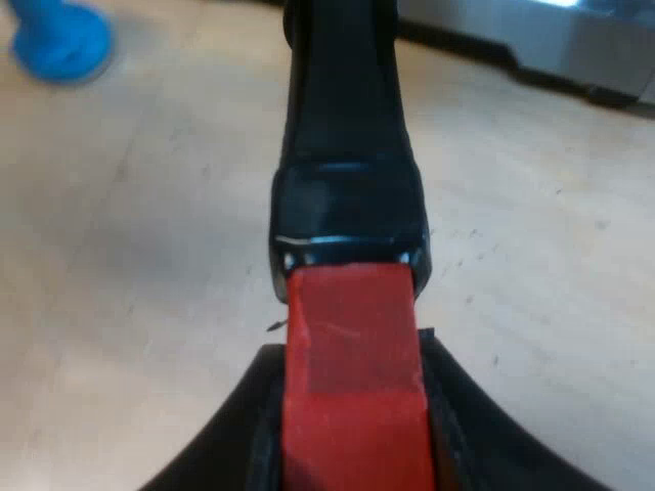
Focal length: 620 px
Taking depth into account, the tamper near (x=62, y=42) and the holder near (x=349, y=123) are twenty-five centimetres apart.
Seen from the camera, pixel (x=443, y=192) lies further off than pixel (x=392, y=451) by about twenty-one centimetres.
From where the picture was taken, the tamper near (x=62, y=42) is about thirty-one centimetres away.
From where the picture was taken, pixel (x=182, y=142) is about thirty-two centimetres away.
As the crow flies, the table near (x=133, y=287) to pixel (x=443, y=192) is fifteen centimetres.
